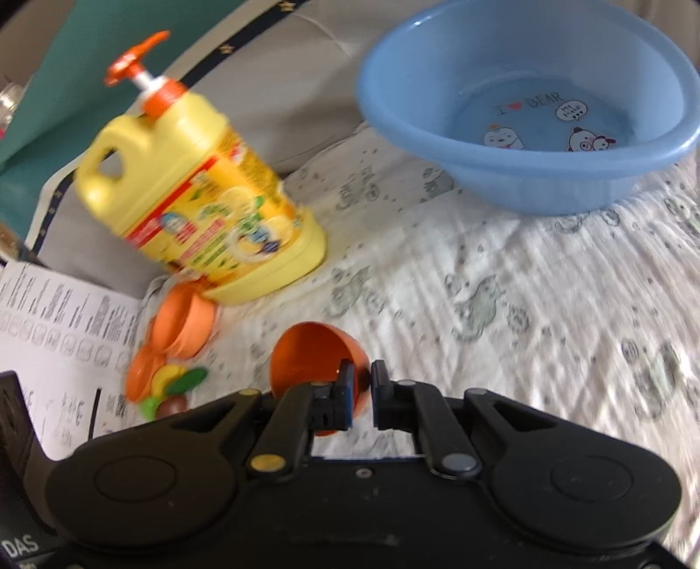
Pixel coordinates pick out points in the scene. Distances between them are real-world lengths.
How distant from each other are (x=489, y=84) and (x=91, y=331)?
2.472 feet

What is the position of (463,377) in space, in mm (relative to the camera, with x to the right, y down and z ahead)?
(63, 55, 193)

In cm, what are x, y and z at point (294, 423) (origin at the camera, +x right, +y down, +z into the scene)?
(-1.6, 3.2, 7.1)

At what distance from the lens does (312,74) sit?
0.972ft

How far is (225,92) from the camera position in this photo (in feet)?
1.017

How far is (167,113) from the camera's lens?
170 millimetres

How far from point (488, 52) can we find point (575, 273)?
247 mm

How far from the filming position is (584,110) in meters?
0.223

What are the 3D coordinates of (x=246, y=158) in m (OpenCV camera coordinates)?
(-0.091, -0.103, 0.230)

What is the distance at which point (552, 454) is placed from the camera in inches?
2.05

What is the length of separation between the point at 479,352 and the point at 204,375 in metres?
0.274

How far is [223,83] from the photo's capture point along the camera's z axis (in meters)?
0.304

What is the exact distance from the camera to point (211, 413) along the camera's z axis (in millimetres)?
77

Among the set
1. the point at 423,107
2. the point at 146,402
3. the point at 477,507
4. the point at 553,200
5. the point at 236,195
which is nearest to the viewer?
the point at 477,507

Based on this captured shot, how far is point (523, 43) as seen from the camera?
0.231m

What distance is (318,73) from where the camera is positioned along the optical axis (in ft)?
0.969

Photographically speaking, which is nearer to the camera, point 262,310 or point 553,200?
point 553,200

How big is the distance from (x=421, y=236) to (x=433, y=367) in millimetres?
106

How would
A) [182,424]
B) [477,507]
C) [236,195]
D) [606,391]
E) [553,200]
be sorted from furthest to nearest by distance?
[236,195]
[553,200]
[606,391]
[182,424]
[477,507]

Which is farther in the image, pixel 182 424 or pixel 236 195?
pixel 236 195

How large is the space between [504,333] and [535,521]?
16.8 cm

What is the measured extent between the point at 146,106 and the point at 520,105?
12.93 inches

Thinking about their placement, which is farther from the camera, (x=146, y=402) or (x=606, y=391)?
(x=146, y=402)
